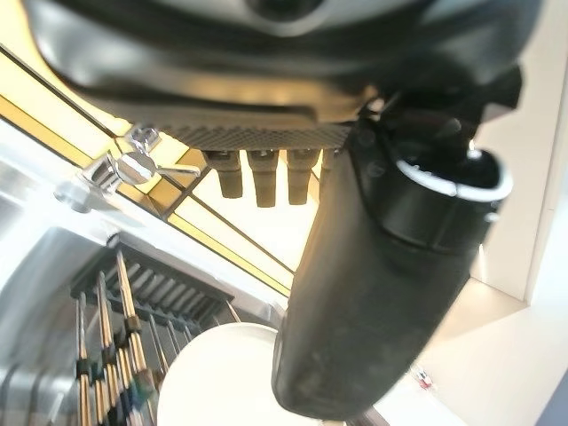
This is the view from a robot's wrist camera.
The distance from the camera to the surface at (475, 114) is 55 mm.
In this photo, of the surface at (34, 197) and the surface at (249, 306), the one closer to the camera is the surface at (34, 197).
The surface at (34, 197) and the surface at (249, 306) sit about 356 mm from each other.
